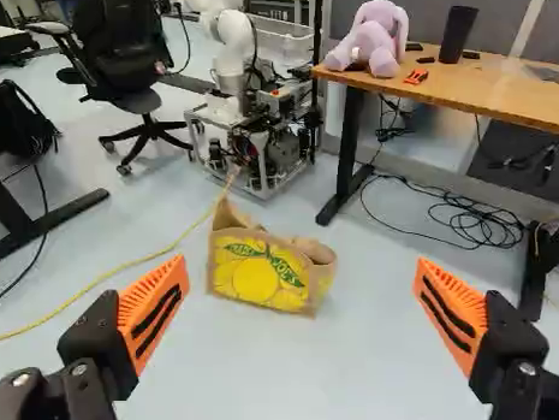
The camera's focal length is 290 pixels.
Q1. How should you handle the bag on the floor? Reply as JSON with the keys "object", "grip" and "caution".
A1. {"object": "bag on the floor", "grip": "pinch the upper edge gently between both fingers", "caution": "lift slowly and keep it upright in case something is inside"}

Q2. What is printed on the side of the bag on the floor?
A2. A yellow fruit with green leaves

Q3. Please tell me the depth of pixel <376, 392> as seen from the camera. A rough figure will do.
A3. About 34 inches

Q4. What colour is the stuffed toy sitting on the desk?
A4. Light purple

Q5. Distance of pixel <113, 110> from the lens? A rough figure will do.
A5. About 97 inches

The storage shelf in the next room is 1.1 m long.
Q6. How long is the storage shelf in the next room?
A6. The storage shelf in the next room is 1.1 m long.

